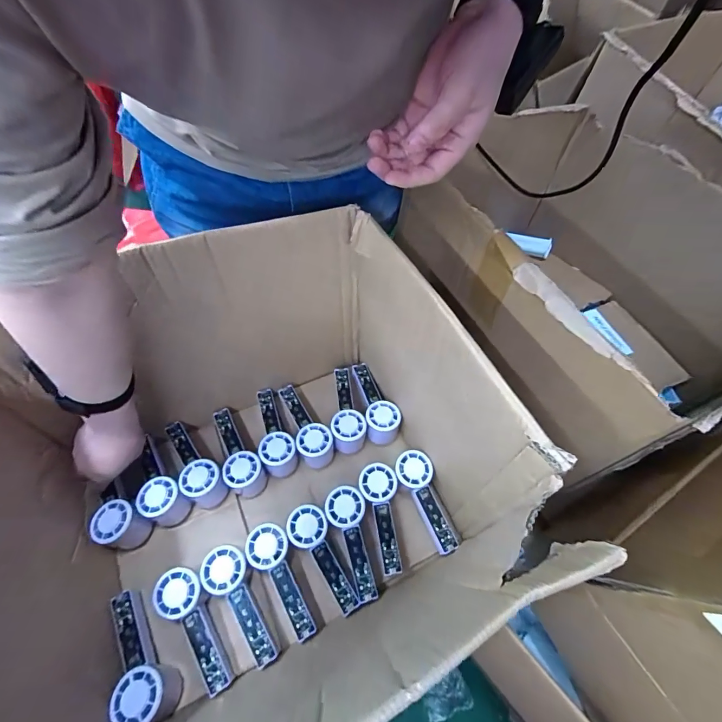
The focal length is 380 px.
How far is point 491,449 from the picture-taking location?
1.356ft

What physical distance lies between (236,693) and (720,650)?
19.08 inches

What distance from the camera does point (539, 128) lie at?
2.372 ft

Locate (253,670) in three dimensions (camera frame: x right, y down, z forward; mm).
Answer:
(-137, 394, 487)

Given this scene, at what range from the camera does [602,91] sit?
2.284 ft

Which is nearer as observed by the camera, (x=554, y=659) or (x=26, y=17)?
(x=26, y=17)

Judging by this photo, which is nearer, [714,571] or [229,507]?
[714,571]

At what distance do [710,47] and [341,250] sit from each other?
0.99m

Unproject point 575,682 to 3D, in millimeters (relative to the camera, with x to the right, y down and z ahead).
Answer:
(322, 483, 575)

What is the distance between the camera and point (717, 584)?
0.853 feet

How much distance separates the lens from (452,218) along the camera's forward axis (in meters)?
0.51

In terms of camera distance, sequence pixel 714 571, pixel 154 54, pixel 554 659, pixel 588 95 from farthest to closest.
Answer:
1. pixel 588 95
2. pixel 554 659
3. pixel 714 571
4. pixel 154 54

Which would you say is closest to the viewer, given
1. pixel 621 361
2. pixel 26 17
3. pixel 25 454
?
pixel 26 17

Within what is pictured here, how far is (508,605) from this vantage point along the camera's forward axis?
0.26m

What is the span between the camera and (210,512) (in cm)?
60.2

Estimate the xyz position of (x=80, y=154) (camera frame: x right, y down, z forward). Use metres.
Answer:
(-0.170, -0.125, 0.233)

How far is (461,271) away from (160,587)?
1.919 feet

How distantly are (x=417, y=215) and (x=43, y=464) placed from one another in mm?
629

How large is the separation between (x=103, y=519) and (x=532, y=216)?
97.8 centimetres

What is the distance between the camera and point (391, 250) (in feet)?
1.46

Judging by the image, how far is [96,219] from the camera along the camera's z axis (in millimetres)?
265

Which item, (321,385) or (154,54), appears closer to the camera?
(154,54)

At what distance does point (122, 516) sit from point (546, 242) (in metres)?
0.92
